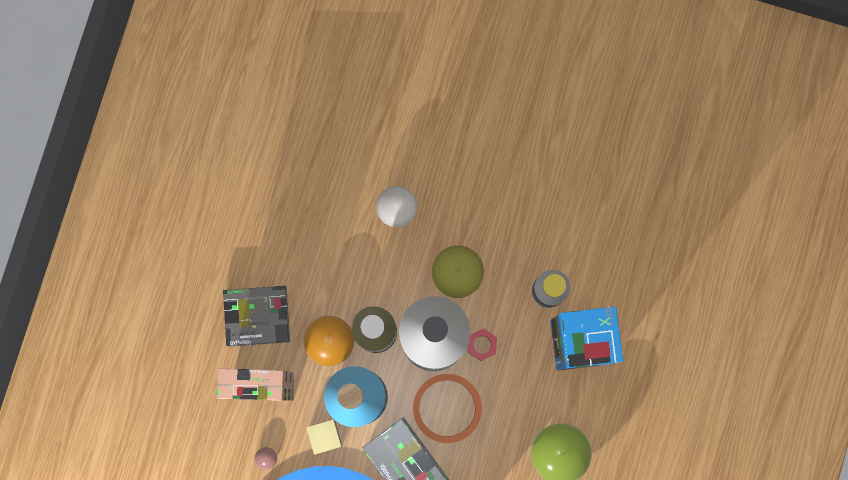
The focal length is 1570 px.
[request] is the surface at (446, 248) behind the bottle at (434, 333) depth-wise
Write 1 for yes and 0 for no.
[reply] 1
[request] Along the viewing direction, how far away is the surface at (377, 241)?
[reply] Approximately 217 cm
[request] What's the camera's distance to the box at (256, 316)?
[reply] Approximately 213 cm
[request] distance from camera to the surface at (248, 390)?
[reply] Approximately 198 cm
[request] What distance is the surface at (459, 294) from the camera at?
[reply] Approximately 212 cm
